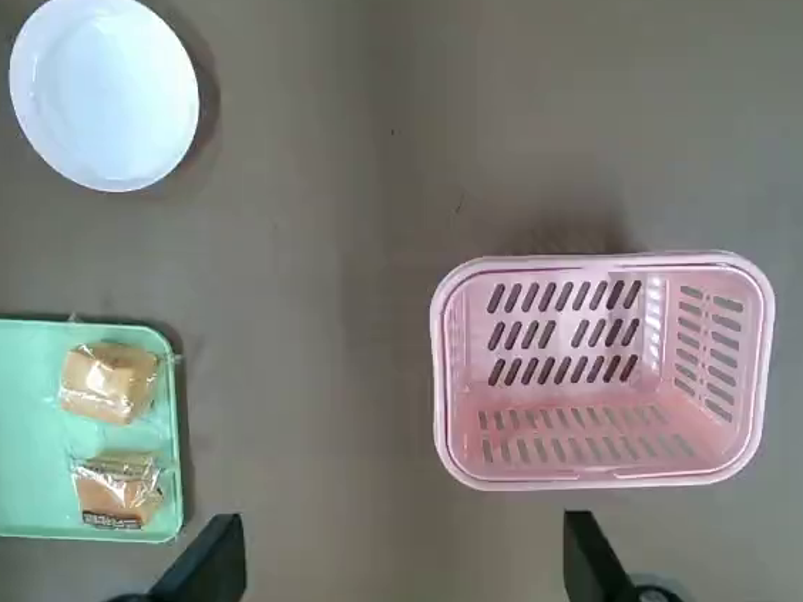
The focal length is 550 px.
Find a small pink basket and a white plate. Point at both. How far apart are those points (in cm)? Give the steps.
Small pink basket: pixel (590, 370), depth: about 60.7 cm
White plate: pixel (103, 78), depth: about 54.3 cm
Offset across the image: about 58.1 cm
Depth offset = 60.7 - 54.3 = 6.4 cm
Straight-line distance = sqrt(offset across the image^2 + depth offset^2) = sqrt(58.1^2 + 6.4^2) = 58.5 cm
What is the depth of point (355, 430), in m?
0.628
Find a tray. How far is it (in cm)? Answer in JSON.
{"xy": [30, 437], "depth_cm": 63.3}
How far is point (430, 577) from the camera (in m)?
0.669
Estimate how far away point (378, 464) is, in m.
0.637
